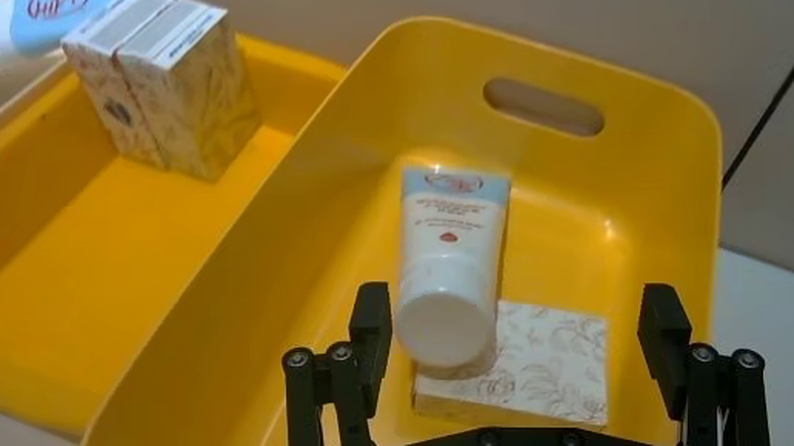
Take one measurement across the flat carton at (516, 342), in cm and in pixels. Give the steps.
Actual size ~ 6.2 cm
Endpoints: (510, 415), (520, 303)
Size in the image = sqrt((520 - 510)**2 + (415 - 303)**2) = 112 px
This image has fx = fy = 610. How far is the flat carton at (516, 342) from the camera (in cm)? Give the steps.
Depth = focal length * actual size / size in the image = 610 * 6.2 / 112 = 33.8 cm
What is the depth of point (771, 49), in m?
0.32
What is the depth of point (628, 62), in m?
0.36
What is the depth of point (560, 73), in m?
0.37
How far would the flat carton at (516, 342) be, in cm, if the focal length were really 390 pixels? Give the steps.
Depth = focal length * actual size / size in the image = 390 * 6.2 / 112 = 21.6 cm
